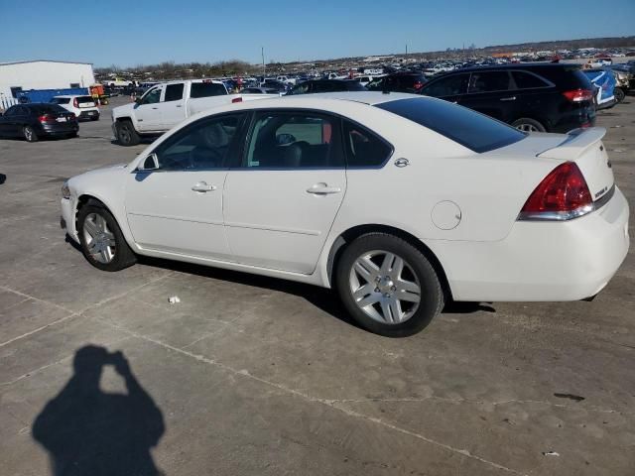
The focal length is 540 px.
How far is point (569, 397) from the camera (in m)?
2.896
